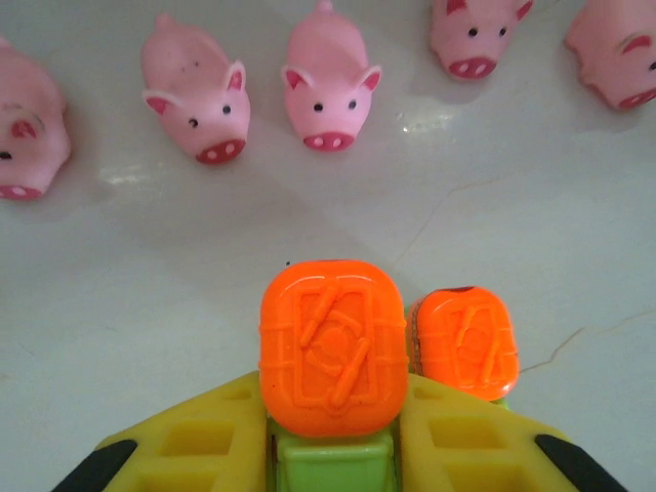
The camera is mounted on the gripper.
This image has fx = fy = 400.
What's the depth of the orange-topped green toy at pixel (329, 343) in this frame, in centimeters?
6.6
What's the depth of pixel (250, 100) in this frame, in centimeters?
15.4
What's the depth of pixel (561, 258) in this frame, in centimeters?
14.6
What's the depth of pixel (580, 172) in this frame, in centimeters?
15.6
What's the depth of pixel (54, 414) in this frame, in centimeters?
12.2
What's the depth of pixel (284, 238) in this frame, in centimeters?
14.1
